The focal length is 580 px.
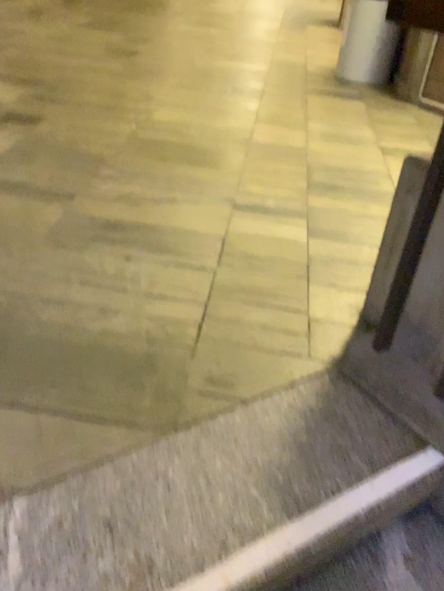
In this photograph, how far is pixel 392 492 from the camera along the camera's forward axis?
123cm

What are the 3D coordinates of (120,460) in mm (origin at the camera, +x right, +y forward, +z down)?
(-209, 1211, 339)

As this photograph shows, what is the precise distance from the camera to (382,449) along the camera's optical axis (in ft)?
4.33

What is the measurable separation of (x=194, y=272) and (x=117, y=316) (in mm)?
348

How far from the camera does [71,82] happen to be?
12.5 ft

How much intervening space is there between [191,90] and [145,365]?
2919 mm

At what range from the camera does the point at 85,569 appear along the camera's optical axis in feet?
3.32

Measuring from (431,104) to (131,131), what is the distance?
7.29ft

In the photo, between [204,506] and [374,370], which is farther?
[374,370]

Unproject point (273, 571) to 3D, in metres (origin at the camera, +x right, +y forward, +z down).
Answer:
(0.09, 1.06, 0.49)

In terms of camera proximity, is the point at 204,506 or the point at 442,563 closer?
the point at 204,506

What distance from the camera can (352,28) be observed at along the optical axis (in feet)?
15.4

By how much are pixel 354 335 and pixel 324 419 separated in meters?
0.33

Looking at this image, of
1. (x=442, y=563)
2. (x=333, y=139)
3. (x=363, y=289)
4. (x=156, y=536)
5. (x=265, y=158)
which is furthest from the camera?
(x=333, y=139)

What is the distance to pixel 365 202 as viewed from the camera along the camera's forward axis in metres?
2.56

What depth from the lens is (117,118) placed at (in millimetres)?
3219

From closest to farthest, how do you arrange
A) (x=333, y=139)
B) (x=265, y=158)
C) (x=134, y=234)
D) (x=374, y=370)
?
(x=374, y=370)
(x=134, y=234)
(x=265, y=158)
(x=333, y=139)

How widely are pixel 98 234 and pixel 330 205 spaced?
1.03 metres

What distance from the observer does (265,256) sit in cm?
203

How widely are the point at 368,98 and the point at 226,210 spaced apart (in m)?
2.51

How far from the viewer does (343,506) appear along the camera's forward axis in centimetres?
117

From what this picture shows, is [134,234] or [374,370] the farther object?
[134,234]

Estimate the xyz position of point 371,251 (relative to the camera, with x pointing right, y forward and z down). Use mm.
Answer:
(553, 2174, -166)
